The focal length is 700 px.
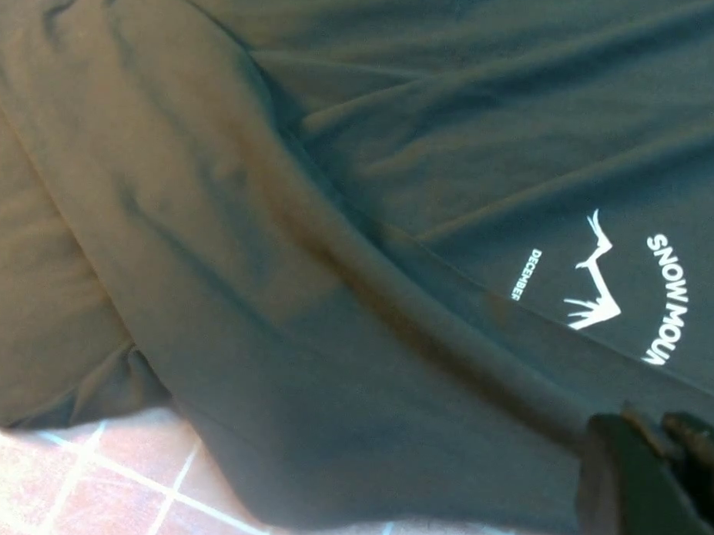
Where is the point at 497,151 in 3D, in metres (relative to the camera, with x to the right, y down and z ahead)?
(0.073, -0.060, 0.361)

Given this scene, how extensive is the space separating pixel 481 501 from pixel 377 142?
0.626ft

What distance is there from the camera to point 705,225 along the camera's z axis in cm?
32.7

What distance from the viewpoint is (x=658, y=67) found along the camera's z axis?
1.205ft

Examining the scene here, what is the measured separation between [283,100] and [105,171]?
105 mm

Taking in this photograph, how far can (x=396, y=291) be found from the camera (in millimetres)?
335

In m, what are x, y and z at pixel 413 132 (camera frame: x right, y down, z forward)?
(0.030, -0.073, 0.375)

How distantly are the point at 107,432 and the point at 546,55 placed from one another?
0.966 feet

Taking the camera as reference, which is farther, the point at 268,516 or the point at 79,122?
the point at 79,122

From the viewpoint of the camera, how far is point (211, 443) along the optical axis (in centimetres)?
31.9

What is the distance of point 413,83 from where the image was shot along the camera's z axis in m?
0.386

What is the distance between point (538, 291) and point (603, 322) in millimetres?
32

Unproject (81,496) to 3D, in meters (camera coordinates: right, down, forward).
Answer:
(-0.124, 0.103, 0.319)

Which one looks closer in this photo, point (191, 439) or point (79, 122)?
point (191, 439)

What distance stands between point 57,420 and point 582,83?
0.314m

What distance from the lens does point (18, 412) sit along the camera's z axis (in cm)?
33.9

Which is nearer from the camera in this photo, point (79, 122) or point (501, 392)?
point (501, 392)

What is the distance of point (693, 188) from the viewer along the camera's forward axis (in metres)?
0.336

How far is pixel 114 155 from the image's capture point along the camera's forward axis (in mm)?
397

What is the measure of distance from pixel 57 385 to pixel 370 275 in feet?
0.525

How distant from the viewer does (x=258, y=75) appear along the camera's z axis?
1.333ft
